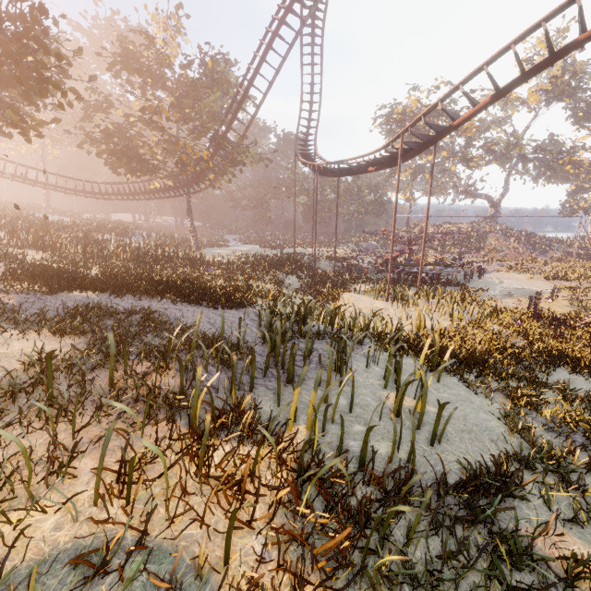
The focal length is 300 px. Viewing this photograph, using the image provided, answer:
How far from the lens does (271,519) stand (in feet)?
9.18

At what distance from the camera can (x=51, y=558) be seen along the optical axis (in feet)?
7.83

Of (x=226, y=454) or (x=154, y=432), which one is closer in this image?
(x=226, y=454)

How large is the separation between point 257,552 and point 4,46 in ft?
51.3

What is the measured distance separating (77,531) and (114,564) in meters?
0.52

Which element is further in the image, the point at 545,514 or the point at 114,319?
the point at 114,319

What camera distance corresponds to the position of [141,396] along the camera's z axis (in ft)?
15.2

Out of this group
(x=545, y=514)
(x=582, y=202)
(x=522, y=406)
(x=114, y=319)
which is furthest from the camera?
(x=582, y=202)

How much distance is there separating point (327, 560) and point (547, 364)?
34.9 feet

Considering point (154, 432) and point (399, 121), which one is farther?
point (399, 121)

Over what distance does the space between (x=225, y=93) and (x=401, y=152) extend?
21.4 meters

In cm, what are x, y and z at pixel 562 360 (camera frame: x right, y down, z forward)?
(857, 209, 947)

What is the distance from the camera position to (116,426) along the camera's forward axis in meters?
4.02

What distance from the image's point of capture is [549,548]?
306 cm

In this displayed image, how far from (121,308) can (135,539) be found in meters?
7.97

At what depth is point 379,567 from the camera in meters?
2.65

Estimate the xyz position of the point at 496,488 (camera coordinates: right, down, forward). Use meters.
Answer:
(2.44, 2.34, 3.59)

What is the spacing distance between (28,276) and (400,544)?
44.7ft

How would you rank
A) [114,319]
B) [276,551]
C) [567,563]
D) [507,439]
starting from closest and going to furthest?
[276,551] → [567,563] → [507,439] → [114,319]

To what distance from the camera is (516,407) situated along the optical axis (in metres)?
5.98

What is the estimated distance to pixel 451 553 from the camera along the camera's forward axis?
2.73 m

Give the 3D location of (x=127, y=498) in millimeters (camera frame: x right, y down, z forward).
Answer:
(-1632, 1973, 2877)

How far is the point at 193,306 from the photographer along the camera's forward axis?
10.8m
